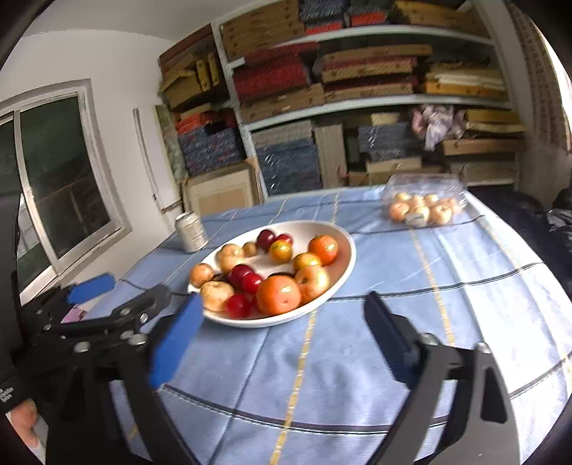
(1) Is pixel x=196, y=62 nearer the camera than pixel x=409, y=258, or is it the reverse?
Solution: Pixel x=409, y=258 sits closer.
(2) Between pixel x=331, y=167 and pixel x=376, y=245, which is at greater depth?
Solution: That's pixel x=331, y=167.
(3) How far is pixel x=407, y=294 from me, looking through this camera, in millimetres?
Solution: Its depth is about 237 mm.
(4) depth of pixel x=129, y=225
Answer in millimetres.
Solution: 1226 mm.
